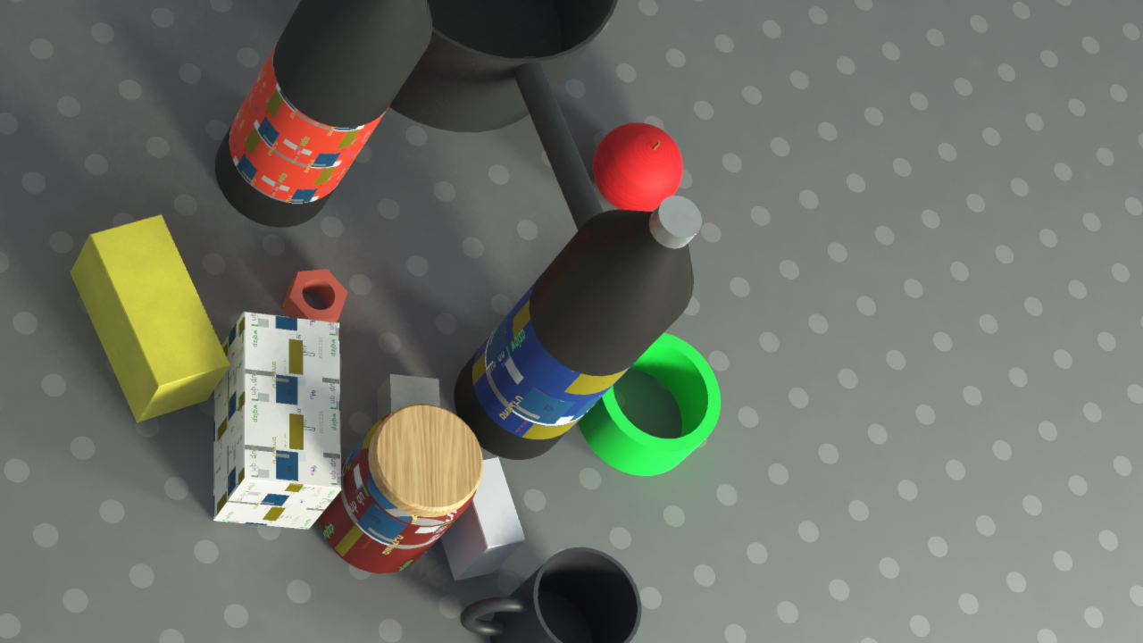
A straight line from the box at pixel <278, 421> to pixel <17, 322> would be 0.2 meters long.
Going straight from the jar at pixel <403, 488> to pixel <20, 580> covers 0.3 meters.
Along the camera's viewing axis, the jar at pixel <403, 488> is 1.8 meters out.
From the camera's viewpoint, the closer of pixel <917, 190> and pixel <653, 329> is pixel <653, 329>.
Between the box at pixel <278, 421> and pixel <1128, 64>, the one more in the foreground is the box at pixel <278, 421>.
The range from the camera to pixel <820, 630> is 2.0 meters.
